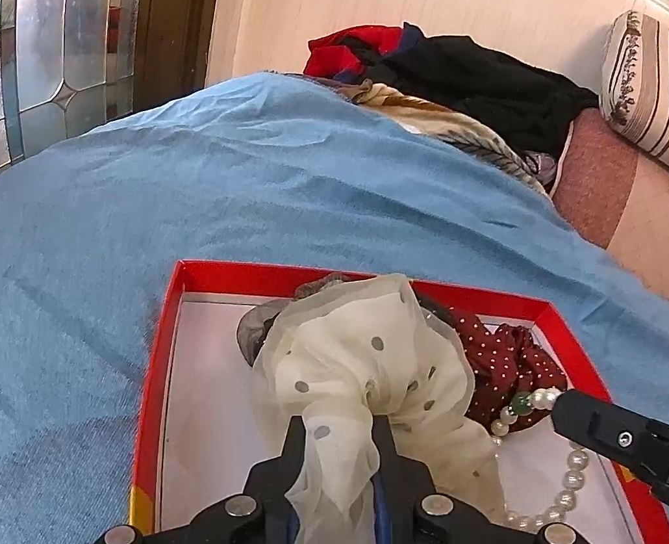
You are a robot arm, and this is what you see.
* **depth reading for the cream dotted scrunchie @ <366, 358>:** 117 millimetres
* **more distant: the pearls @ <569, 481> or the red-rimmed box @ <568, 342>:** the red-rimmed box
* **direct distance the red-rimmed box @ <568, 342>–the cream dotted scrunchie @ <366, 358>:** 209 millimetres
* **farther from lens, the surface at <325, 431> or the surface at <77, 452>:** the surface at <77, 452>
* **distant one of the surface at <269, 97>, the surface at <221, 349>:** the surface at <269, 97>
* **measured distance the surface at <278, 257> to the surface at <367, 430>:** 198 millimetres
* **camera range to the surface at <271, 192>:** 352 millimetres
